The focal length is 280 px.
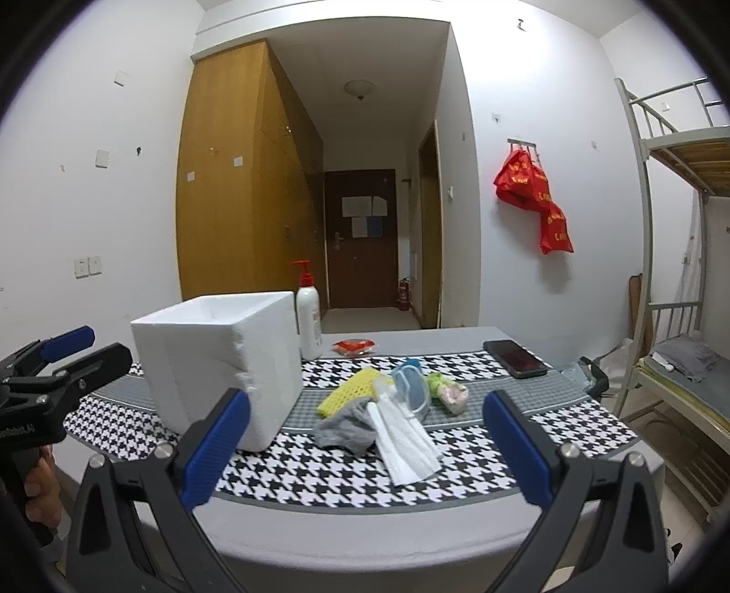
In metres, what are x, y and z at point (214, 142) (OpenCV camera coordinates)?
(-0.956, -1.066, 1.343)

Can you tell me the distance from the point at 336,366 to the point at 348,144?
403.6 cm

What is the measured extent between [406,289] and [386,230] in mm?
914

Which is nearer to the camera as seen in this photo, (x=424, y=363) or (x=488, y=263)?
(x=424, y=363)

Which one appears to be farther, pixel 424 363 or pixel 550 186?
pixel 550 186

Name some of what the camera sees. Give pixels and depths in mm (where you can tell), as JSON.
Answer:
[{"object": "yellow mesh sleeve", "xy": [349, 391]}, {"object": "crumpled grey sock", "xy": [346, 426], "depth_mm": 303}]

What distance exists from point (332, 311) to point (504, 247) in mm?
2991

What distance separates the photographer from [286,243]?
7.137ft

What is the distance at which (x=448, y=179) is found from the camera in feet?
5.968

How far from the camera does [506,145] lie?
4.042 ft

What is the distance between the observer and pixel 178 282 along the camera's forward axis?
154.2 centimetres

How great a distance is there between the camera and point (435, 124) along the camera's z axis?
1.905 metres

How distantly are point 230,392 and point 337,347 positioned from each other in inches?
19.83

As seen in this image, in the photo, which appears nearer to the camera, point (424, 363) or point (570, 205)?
point (424, 363)

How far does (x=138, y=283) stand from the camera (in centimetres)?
115.7

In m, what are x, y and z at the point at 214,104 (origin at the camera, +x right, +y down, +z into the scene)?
(-1.001, -1.367, 1.269)

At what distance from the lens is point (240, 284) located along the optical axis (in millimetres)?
1571

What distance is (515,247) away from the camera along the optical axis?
137.1 centimetres
